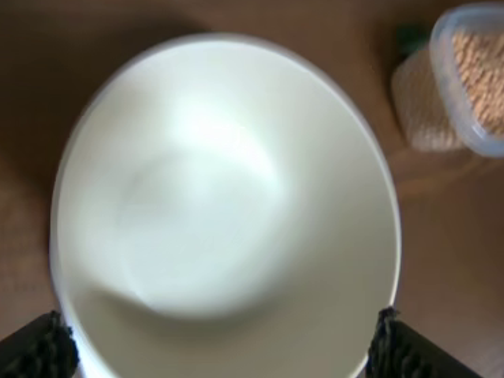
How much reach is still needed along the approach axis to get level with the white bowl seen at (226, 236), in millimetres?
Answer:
Still 144 mm.
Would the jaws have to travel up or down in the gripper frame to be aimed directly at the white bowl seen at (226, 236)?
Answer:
It's down in the gripper's frame.
